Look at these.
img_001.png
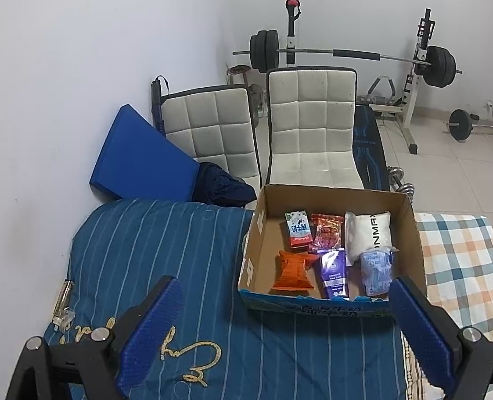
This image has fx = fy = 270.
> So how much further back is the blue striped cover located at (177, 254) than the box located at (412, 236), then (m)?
Depth difference is 0.14 m.
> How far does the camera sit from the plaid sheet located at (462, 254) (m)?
It's roughly 0.49 m from the lens.
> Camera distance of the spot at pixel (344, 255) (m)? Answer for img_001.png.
Somewhere near 0.53 m.
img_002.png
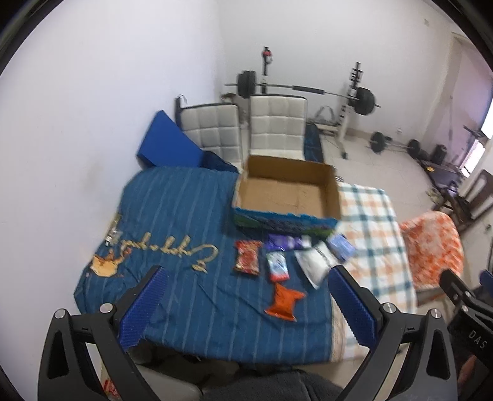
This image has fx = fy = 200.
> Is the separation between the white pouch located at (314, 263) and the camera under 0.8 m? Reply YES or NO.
YES.
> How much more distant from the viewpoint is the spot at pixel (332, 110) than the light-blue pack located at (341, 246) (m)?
Something like 1.48 m.
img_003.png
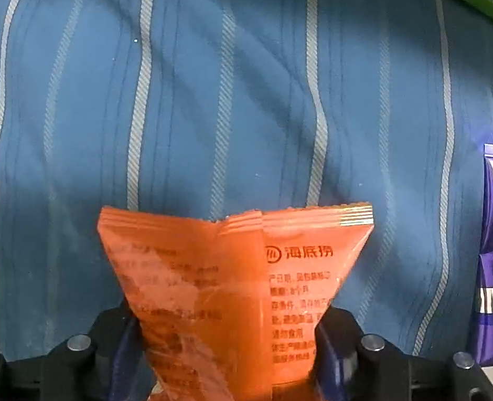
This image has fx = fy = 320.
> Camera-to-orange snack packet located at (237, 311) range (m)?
About 0.09 m from the camera.
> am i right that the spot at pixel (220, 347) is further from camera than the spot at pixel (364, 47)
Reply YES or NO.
NO.
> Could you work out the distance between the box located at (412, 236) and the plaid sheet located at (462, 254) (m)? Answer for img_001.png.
0.20 m
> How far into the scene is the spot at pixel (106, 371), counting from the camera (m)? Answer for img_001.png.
0.06 m, roughly.
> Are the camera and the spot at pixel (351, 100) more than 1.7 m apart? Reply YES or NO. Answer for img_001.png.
NO.
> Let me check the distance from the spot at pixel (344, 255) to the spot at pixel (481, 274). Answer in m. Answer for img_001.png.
It's about 0.36 m.
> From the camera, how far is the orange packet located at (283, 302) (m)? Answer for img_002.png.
About 0.45 m from the camera.
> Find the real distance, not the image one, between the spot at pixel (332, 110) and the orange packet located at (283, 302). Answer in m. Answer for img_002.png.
That's roughly 2.30 m.
